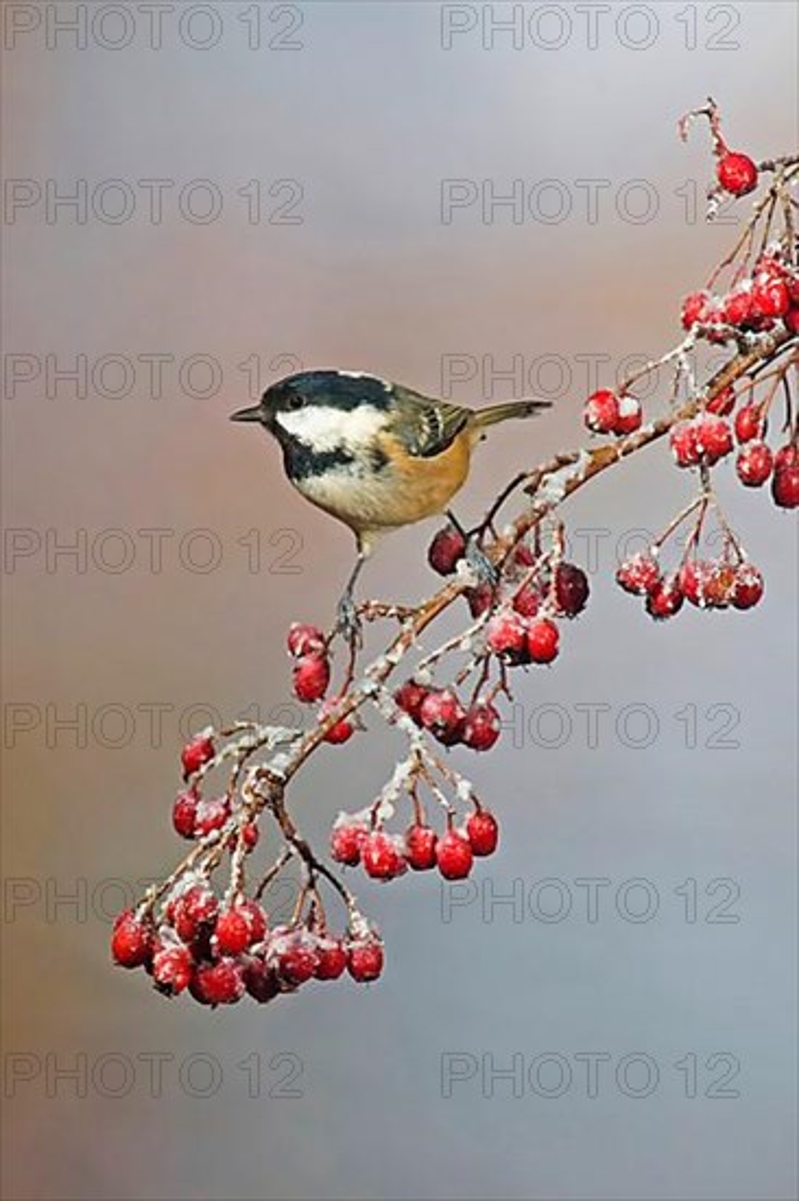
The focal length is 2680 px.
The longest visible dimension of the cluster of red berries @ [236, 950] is seven centimetres.
